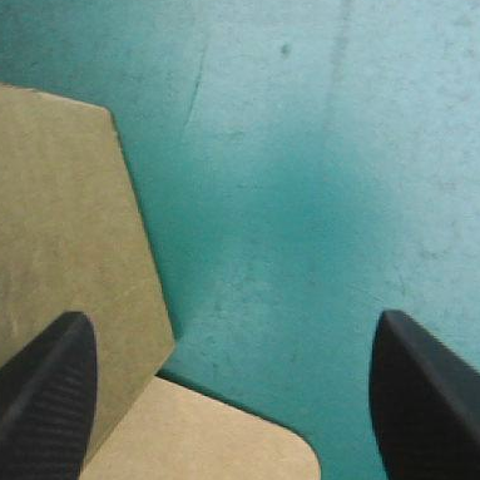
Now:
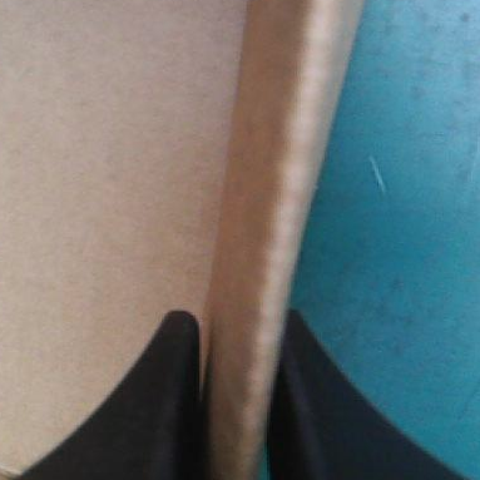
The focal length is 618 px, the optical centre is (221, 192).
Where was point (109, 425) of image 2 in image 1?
on the gripper
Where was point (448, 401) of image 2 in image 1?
[168, 132]
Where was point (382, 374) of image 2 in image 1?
[127, 119]
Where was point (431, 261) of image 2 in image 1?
[149, 34]
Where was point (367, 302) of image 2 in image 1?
[113, 69]
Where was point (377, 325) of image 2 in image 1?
[121, 84]
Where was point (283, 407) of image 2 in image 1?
on the gripper
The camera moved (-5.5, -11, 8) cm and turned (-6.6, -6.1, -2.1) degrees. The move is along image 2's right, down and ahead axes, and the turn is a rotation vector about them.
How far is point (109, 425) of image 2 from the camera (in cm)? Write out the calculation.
Same point in image 1: it moves with the camera, so can't triangulate
Estimated depth: about 8.0 cm
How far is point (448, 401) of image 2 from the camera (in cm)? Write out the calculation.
Same point in image 1: (168, 132)
Lens distortion: small
Corrected for the turn = (168, 132) rotated by (6.6, 6.1, 2.1) degrees = (237, 59)
Disparity in y = 59 - 401 = -342 px
Pixels from centre = 59 - 192 = -133 px
Depth = (focal length * move down - pixels from centre * move ahead) / disparity = (618 * (-11) - (-133) * 8) / (-342) = (-6798 - (-1064)) / (-342) = -5734 / (-342) = 16.8 cm
